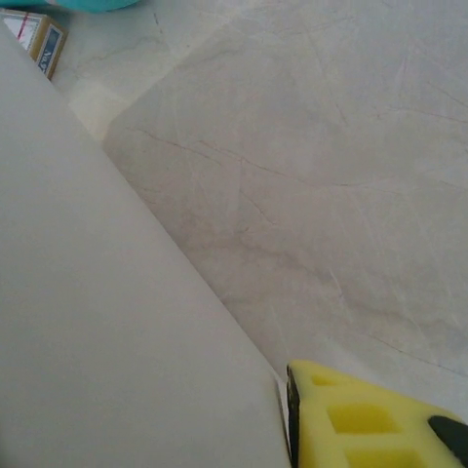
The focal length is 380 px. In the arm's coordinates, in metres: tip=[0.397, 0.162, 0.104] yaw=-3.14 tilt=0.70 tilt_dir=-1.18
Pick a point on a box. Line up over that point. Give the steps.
Box: at (41, 36)
Where the gripper would land: (321, 344)
Gap right in the picture ≈ -0.176 m
Gap up in the picture ≈ 0.197 m
Picture right, in the arm's axes = (cos(yaw), sin(yaw)) = (cos(-3.14), sin(-3.14)) = (-1.000, -0.002)
Picture up, in the arm's axes = (-sin(yaw), cos(yaw)) = (0.002, -1.000)
Move = gap right · picture right + gap up · picture up = -0.176 · (-1.000, -0.002) + 0.197 · (0.002, -1.000) = (0.176, -0.197) m
New position = tip + move = (0.397, 0.162) + (0.176, -0.197) = (0.573, -0.035) m
Length of the move = √(0.176² + (-0.197)²) = 0.264 m
Already lined up (within 0.02 m)? 0.264 ≥ 0.02, so no
